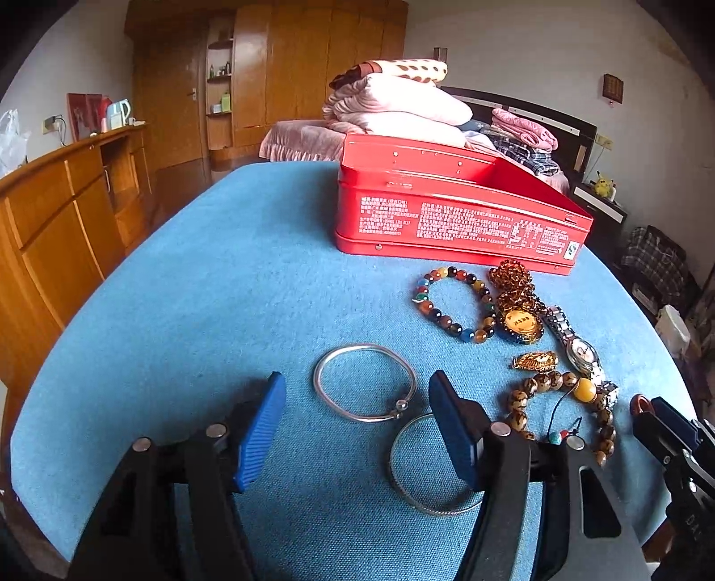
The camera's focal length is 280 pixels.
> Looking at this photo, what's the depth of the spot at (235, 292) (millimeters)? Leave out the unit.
170
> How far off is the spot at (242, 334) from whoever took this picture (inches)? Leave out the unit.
5.7
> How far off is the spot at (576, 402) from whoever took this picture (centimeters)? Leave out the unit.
11.6
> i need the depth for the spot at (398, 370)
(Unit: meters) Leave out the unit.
0.135
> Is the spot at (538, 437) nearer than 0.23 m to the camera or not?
Yes.
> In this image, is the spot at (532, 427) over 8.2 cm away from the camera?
Yes.
